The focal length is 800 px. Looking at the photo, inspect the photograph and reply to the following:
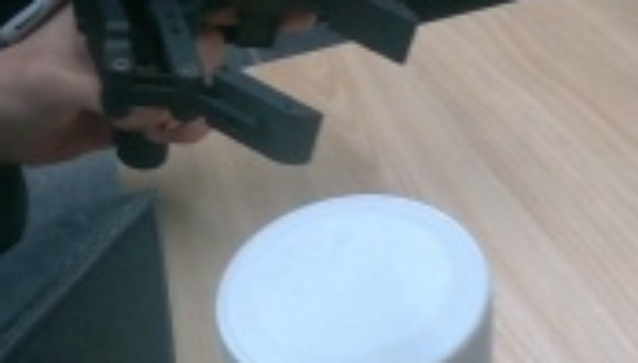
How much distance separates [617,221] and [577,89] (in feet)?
0.396

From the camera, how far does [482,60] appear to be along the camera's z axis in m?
0.529

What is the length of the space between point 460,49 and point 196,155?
0.195 metres

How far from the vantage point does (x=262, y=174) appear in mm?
461

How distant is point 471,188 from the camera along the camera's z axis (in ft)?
1.403

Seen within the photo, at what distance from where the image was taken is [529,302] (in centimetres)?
36.5

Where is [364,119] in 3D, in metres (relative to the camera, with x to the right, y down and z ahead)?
(0.029, -0.038, 0.494)

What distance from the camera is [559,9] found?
1.873ft

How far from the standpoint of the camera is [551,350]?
13.44 inches

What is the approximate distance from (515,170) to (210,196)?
0.549ft

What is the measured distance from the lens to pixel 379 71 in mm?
534

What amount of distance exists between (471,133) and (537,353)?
0.161 metres

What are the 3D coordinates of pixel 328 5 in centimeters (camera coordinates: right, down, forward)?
(0.5, -8.1, 36.9)

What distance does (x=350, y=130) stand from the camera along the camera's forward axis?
487 millimetres

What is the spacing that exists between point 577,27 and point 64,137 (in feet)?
1.152

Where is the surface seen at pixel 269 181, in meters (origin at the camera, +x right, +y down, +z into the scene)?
(-0.026, 0.000, 0.454)

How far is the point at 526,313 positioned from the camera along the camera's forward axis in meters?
0.360
